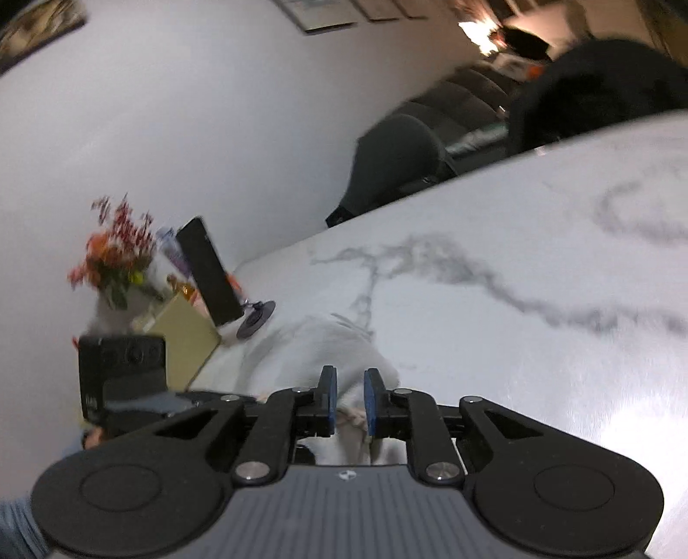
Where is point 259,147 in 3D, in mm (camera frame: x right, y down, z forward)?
(-313, -498, 1111)

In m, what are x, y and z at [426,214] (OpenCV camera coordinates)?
(0.114, -0.091, 0.433)

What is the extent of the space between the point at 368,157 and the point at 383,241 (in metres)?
0.879

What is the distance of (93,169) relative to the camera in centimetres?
70.9

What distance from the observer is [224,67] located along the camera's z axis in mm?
1024

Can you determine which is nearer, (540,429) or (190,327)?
(540,429)

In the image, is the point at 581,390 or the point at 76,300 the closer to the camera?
the point at 581,390

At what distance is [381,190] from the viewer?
125.2 cm

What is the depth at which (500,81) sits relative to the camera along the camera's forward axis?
233.0cm

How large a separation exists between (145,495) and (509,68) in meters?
3.599

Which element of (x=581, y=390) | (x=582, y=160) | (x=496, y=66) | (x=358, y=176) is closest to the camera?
(x=581, y=390)

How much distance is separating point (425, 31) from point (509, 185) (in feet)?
9.519

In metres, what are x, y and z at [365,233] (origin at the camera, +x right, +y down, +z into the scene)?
(0.035, -0.075, 0.520)

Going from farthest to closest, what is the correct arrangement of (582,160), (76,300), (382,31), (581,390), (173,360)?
(382,31), (76,300), (173,360), (582,160), (581,390)

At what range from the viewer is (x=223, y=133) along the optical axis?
3.337 feet

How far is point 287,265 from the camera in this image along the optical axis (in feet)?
2.168

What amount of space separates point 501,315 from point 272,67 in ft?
4.694

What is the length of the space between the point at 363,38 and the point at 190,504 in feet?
7.319

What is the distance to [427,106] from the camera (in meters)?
1.630

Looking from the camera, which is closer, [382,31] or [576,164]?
[576,164]

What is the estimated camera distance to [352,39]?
1.549 meters

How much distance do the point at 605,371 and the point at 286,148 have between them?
1.255 m

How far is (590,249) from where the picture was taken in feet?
0.635
